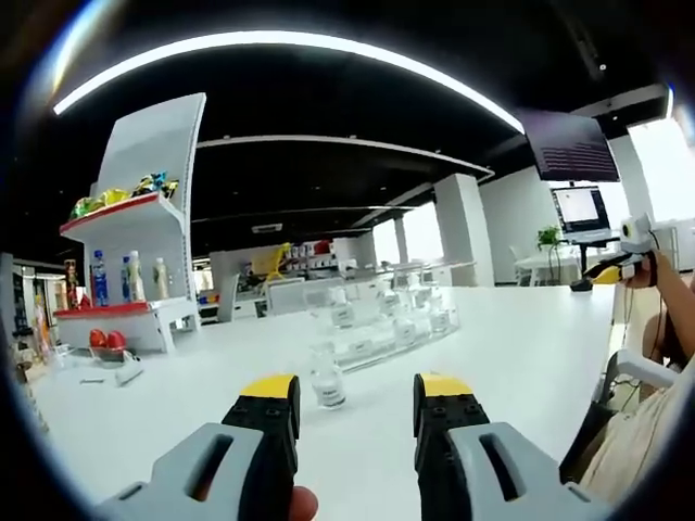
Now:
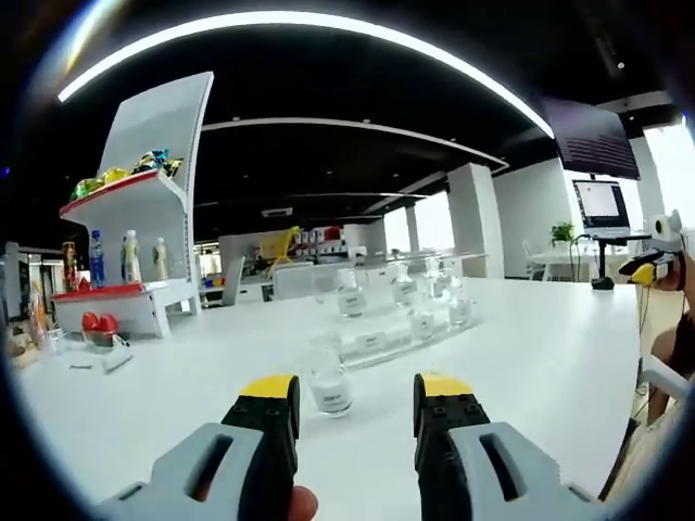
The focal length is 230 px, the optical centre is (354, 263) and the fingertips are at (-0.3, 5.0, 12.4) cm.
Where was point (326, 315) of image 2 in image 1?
[320, 327]
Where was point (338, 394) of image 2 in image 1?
[334, 390]
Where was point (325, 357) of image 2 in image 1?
[321, 361]
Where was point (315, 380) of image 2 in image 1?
[315, 378]
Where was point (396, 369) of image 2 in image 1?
[383, 371]
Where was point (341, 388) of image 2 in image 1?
[337, 384]
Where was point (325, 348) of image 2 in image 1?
[324, 353]
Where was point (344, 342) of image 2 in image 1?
[337, 350]
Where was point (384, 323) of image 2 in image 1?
[372, 333]
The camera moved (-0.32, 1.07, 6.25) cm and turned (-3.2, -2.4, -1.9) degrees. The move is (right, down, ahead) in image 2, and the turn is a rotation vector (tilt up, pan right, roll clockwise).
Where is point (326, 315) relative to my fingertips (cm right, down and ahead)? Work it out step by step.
In image 1: (320, 327)
Lens distortion: small
Without the rotation = (320, 327) rotated by (3.2, 2.4, 1.9) degrees = (328, 312)
Shift in y = 312 - 315 = -3 px, too small to triangulate
Estimated depth ≈ 38.6 cm
Right of the camera = (x - centre x) · depth / focal length = (326 - 354) · 38.6 / 230 = -4.7 cm
Down from the camera = (y - centre y) · depth / focal length = (315 - 263) · 38.6 / 230 = 8.7 cm
Offset = (right, down, depth) - fingertips = (-4.7, 8.7, 38.6) - (-0.3, 5.0, 12.4) = (-4.4, 3.7, 26.2) cm
Would closing now pinch that exact spot? no
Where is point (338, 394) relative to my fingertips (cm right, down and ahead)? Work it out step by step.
In image 1: (334, 390)
Lens distortion: large, but it mostly cancels out here
Without the rotation = (334, 390) rotated by (3.2, 2.4, 1.9) degrees = (340, 373)
Shift in y = 373 - 394 = -21 px
Pixels from centre = 373 - 263 = 110 px
Depth = (focal length · move down - pixels from centre · move ahead) / shift = (230 · 1.07 - 110 · 6.25) / (-21) = (246.1 - 687.5) / (-21) = -441.4 / (-21) = 21.0 cm
Right of the camera ≈ -1.7 cm
Down from the camera ≈ 13.5 cm
Offset = (right, down, depth) - fingertips = (-1.7, 13.5, 21.0) - (-0.3, 5.0, 12.4) = (-1.4, 8.5, 8.6) cm
Would closing now pinch that exact spot? no
